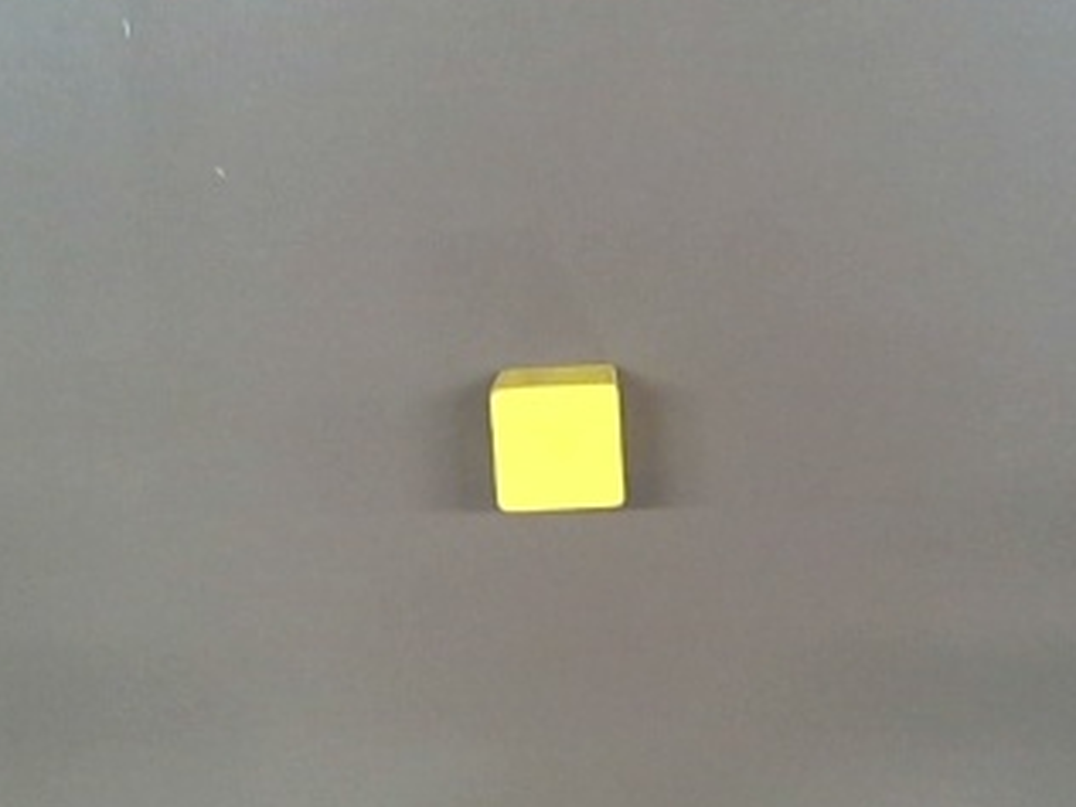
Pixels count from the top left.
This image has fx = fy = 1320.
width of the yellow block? 2.0 inches
